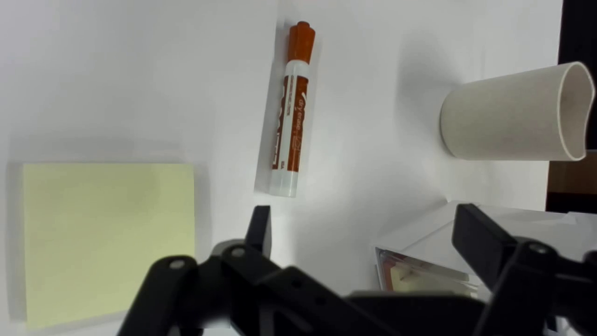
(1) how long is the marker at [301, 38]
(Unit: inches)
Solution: approx. 4.6 in
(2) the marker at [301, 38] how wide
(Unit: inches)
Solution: approx. 0.6 in
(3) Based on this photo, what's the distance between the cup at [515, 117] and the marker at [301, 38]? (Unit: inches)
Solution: approx. 7.4 in
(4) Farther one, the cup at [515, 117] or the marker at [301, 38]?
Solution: the cup
